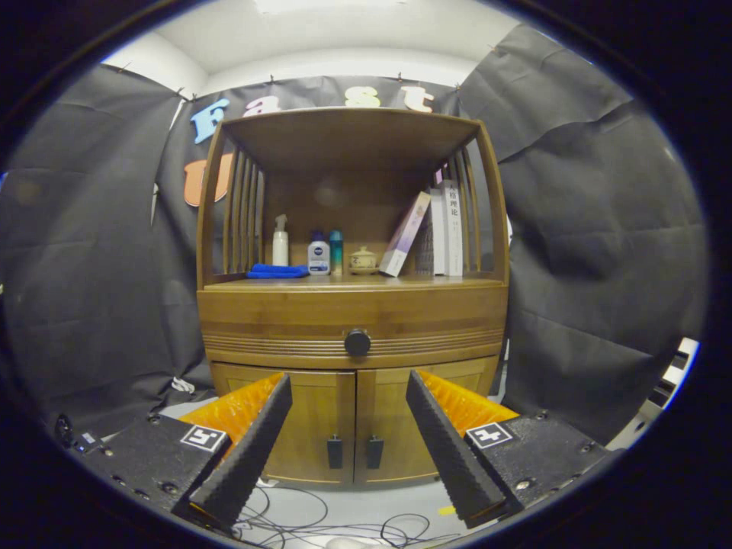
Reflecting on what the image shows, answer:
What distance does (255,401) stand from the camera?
10.0cm

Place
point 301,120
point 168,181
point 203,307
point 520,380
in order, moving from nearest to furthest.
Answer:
point 203,307, point 301,120, point 520,380, point 168,181

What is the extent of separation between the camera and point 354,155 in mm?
588

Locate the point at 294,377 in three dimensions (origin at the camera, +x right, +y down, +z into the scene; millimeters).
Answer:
(-113, 191, 353)

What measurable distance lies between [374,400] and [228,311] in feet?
0.980

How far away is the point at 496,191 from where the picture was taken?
1.276 feet

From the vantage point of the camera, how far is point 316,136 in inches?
18.31

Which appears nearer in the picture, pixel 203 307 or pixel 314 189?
pixel 203 307

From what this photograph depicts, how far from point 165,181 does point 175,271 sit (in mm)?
566

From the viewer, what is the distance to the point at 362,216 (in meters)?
0.721

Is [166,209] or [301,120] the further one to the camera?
[166,209]

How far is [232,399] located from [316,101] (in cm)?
140.2

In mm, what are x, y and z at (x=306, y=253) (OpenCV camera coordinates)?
(-175, -72, 714)

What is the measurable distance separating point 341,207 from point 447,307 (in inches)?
19.27

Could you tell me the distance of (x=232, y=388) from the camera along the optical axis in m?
0.349

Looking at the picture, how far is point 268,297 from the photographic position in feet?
1.167

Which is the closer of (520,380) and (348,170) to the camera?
(348,170)

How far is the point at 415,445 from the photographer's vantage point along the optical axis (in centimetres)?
37.3

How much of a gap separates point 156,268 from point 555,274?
1.799 m

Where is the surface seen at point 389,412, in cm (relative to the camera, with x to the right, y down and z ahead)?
(4.6, 28.0, 36.8)

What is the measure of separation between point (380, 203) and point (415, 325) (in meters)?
0.487

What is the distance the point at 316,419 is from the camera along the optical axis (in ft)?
1.175

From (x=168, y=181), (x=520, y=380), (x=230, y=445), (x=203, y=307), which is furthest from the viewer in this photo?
(x=168, y=181)
